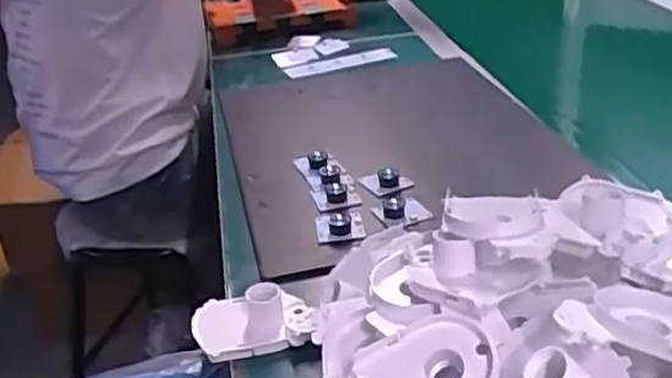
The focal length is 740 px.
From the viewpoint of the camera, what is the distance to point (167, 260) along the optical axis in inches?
49.03

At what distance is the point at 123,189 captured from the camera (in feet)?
3.789

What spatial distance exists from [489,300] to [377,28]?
0.797m

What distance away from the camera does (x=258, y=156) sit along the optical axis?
1.122m

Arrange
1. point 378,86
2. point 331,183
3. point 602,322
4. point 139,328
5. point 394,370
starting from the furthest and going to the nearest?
point 139,328, point 378,86, point 331,183, point 394,370, point 602,322

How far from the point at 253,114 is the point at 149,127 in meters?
0.191

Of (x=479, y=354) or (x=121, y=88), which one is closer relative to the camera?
(x=479, y=354)

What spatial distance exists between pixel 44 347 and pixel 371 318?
1461 millimetres

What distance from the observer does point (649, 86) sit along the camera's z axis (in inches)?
61.41

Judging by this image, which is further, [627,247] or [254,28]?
[254,28]

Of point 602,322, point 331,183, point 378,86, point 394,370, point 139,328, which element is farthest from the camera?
point 139,328

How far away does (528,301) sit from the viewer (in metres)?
0.454

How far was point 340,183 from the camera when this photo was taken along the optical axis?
2.438 ft

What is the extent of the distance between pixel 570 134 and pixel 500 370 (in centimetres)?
126.6

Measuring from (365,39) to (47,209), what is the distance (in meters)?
0.713

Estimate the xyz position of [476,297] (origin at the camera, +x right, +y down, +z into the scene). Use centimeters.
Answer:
(8.3, 6.5, 43.8)

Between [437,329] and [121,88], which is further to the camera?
[121,88]

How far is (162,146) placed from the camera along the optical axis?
3.816ft

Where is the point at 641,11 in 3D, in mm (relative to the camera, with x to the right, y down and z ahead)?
(581, -337, 1396)

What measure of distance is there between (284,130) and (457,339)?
68.7 cm

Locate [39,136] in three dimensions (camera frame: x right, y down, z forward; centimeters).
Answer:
(-44.0, -7.7, 112.6)

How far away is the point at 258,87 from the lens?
103.0 cm

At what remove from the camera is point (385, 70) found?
111.1cm
